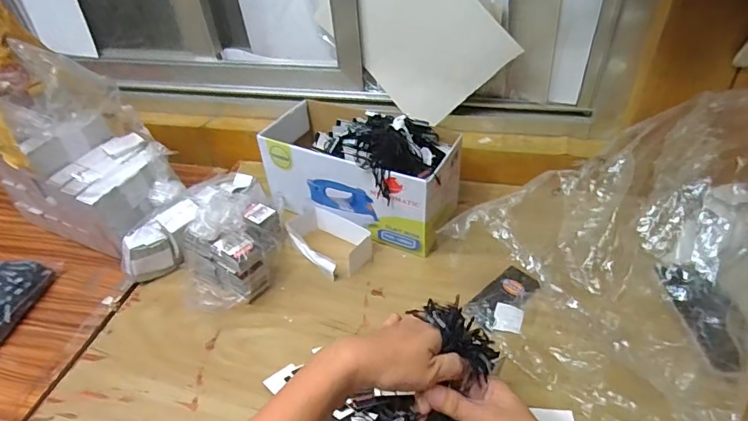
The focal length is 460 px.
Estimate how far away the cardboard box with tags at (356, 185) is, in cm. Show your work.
Edge pixels: (257, 144), (459, 195)
Actual size ≈ 30.7 cm
Size in the image = sqrt((459 - 257)^2 + (195 - 144)^2) = 208 px
Depth = focal length * actual size / size in the image = 460 * 30.7 / 208 = 67.9 cm
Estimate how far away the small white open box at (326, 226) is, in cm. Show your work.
Edge pixels: (298, 214), (362, 266)
Actual size ≈ 11.6 cm
Size in the image = sqrt((362 - 298)^2 + (266 - 214)^2) = 82 px
Depth = focal length * actual size / size in the image = 460 * 11.6 / 82 = 65.1 cm
